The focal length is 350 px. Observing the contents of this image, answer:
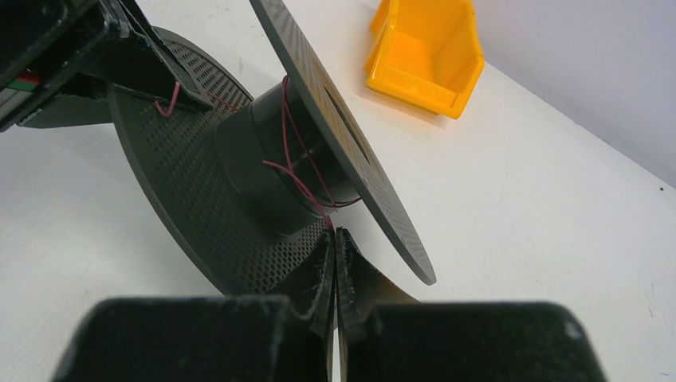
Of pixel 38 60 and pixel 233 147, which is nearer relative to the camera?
pixel 38 60

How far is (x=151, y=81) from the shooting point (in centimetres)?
12.9

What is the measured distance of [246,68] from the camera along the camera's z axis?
0.364m

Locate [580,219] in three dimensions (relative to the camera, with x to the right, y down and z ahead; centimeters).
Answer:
(32.7, 4.1, 44.2)

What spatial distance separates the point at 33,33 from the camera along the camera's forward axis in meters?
0.089

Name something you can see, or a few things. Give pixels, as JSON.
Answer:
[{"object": "thin reddish-brown cable", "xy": [299, 170]}]

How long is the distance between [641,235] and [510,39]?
13.77 inches

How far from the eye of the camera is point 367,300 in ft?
0.237

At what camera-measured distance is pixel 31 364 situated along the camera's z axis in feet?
0.633

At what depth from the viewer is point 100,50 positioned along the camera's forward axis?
0.101m

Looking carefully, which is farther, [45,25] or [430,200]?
[430,200]

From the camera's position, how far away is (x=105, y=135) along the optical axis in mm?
273

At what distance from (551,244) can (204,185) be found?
0.405m

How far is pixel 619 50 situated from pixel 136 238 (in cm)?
65.7

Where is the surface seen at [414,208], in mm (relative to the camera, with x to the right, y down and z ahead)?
(82, 20, 348)

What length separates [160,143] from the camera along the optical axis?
136 mm

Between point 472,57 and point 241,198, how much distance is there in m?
0.346
